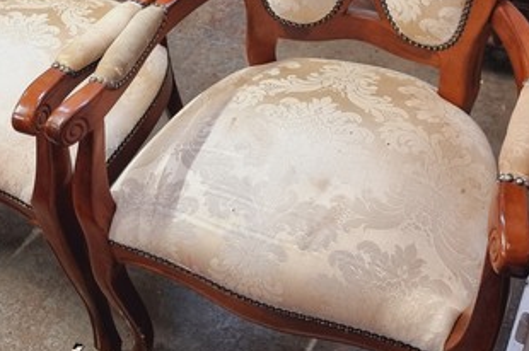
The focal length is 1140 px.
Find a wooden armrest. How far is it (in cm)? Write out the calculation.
Pixel: (519, 142)
Endpoints: (512, 271), (526, 19)
Apparent size = √((526 − 512)² + (271 − 19)²) = 252 px
Real size ≈ 31.5 cm
Depth = focal length × real size ÷ apparent size = 1140 × 31.5 ÷ 252 = 142.5 cm
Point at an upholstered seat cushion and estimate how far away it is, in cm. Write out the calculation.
Pixel: (316, 201)
Endpoints: (128, 167), (487, 225)
Apparent size = √((487 − 128)² + (225 − 167)²) = 364 px
Real size ≈ 51.3 cm
Depth = focal length × real size ÷ apparent size = 1140 × 51.3 ÷ 364 = 160.7 cm
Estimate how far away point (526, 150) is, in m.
1.408
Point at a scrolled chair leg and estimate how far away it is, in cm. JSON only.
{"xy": [128, 312], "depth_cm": 183.1}
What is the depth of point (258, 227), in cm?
158.1
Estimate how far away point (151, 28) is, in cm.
168.2
